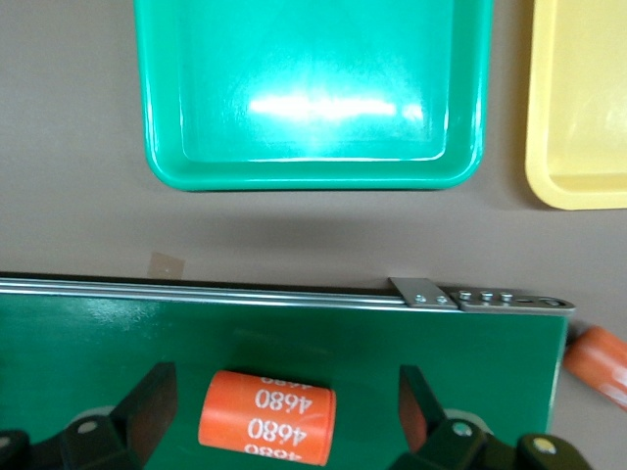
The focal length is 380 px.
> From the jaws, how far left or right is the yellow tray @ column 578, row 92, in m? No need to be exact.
0.22 metres to the right
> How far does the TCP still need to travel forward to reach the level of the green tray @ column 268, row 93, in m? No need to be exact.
approx. 0.15 metres
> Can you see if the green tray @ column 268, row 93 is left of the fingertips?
yes
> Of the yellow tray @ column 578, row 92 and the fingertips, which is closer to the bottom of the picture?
the fingertips
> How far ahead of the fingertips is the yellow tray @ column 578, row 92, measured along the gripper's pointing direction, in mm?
approx. 146 millimetres
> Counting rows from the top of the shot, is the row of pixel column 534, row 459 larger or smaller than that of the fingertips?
larger
